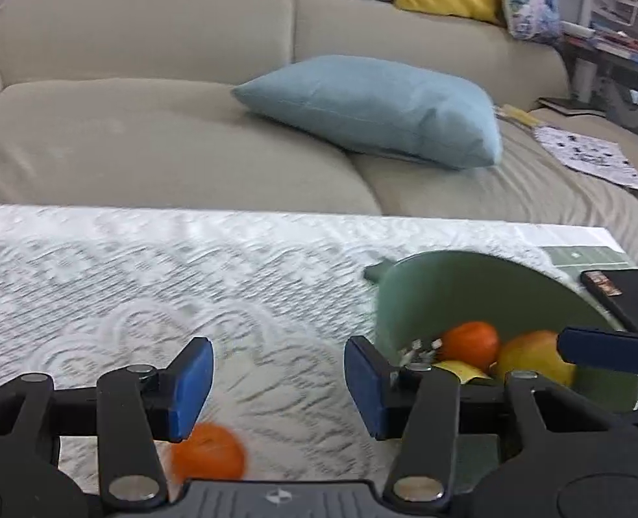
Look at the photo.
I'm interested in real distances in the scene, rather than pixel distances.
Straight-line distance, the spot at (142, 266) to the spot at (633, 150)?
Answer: 125.3 centimeters
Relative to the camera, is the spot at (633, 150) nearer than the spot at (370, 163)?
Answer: No
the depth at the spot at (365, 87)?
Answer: 75.7 centimeters
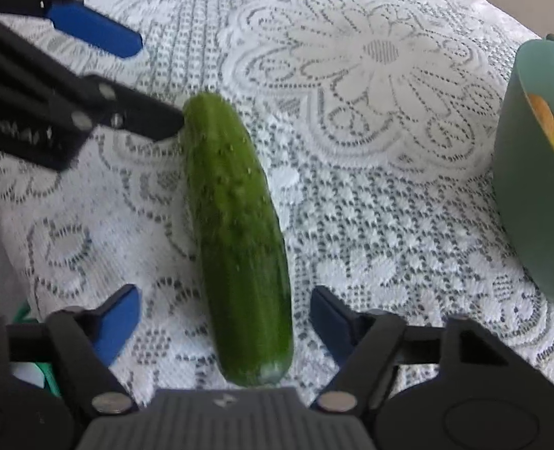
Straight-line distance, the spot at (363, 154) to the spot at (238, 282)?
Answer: 12.6 centimeters
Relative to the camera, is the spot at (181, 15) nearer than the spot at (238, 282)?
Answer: No
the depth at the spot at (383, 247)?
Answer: 19.5 centimeters
